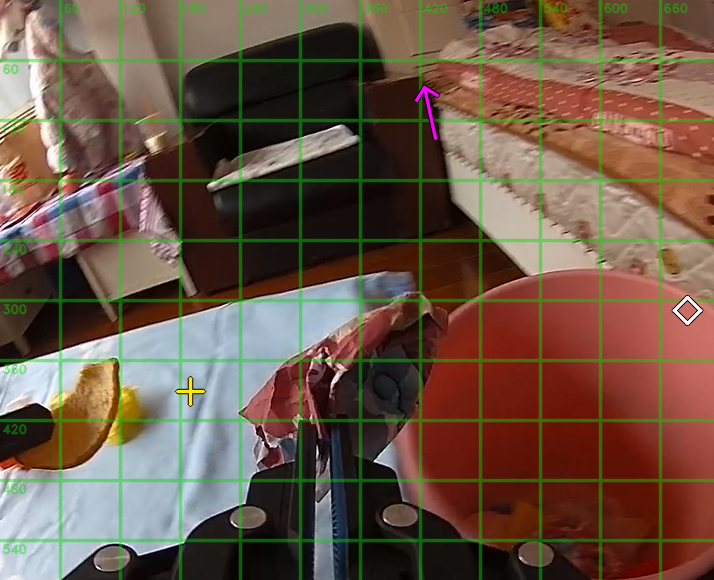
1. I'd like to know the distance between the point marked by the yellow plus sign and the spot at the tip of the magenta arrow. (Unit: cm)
121.0 centimetres
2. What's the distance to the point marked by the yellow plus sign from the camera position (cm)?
33.2 centimetres
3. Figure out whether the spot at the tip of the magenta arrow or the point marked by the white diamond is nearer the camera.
the point marked by the white diamond
